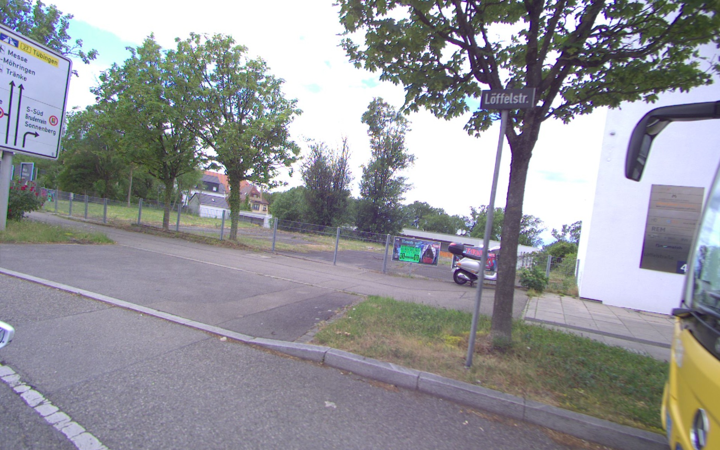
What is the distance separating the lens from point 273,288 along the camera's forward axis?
7.22 meters

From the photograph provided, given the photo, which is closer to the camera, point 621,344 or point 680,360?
point 680,360

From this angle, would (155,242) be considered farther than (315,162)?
No

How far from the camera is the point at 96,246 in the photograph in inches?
397

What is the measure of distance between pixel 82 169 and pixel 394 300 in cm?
6794

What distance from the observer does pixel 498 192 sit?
3.88 metres

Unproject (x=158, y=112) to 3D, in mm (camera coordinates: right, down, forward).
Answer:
(-6734, -3912, 12295)

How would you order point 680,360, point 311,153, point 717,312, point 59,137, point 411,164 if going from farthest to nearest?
point 311,153 → point 411,164 → point 59,137 → point 680,360 → point 717,312

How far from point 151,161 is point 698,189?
1869 cm

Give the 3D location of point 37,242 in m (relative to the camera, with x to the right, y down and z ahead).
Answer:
(-8.27, 0.19, 9.44)

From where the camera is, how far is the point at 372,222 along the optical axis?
3847 centimetres

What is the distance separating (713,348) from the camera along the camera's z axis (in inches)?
79.6

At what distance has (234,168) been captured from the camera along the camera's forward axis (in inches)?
571

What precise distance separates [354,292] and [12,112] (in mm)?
10372

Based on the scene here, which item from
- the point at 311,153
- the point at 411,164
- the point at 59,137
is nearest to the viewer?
the point at 59,137

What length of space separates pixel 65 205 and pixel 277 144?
13.9m

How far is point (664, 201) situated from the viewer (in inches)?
351

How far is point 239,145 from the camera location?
43.1ft

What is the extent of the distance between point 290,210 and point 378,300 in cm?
4009

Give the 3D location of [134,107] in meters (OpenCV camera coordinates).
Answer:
(-7.84, -4.25, 12.78)

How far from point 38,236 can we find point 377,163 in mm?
29671

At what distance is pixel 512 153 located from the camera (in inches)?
178

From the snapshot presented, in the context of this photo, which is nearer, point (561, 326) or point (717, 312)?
point (717, 312)
